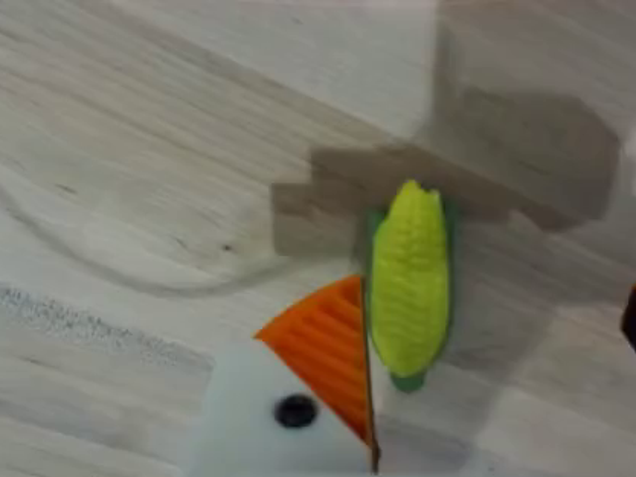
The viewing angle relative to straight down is 29°.
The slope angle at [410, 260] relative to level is 17°.
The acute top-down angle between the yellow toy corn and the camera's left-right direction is 84°.
